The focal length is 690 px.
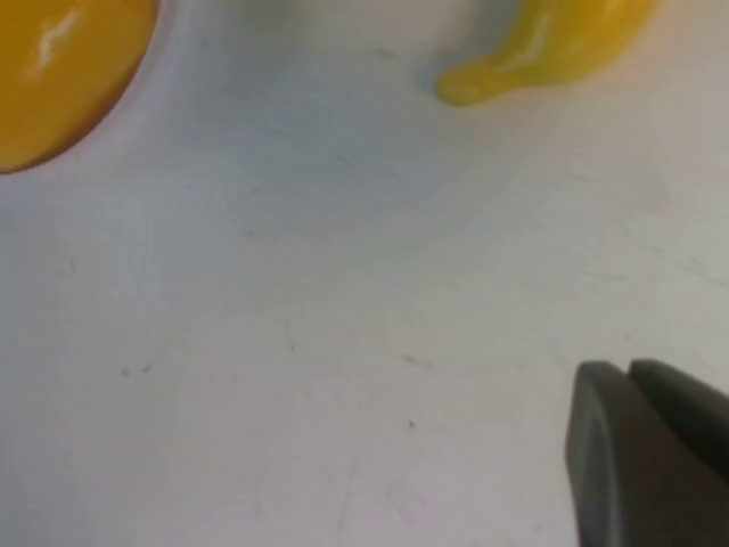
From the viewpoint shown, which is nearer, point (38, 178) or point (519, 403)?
point (519, 403)

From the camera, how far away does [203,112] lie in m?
0.286

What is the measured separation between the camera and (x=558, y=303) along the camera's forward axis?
9.91 inches

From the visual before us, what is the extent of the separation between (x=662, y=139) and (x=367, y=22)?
0.378ft

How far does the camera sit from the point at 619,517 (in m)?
0.072

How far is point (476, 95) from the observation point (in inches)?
9.49

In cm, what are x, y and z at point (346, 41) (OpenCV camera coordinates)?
(-0.6, -9.5, 26.7)

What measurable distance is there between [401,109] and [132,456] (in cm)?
19.0

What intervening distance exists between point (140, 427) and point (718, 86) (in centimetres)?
26.3

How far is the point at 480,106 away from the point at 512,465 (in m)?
0.134

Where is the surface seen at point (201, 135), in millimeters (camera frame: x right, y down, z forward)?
(-67, -64, 288)

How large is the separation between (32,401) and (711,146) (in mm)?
302

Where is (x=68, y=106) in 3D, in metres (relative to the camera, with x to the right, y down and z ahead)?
(-0.112, -0.069, 0.265)

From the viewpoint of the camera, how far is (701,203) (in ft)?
0.774

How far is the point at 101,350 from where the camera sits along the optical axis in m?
0.313

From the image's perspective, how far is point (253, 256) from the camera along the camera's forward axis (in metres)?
0.285

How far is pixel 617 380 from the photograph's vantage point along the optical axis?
4.25 inches

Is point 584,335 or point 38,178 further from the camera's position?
point 38,178

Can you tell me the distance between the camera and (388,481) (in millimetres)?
274

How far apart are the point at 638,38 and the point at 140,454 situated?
25.9 centimetres
